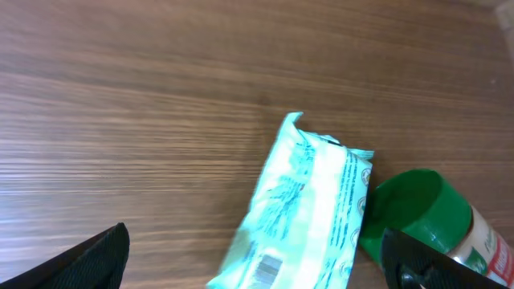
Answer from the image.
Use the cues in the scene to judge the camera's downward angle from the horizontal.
69 degrees.
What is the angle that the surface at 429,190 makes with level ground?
80 degrees.
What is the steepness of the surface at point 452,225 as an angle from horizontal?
13 degrees.
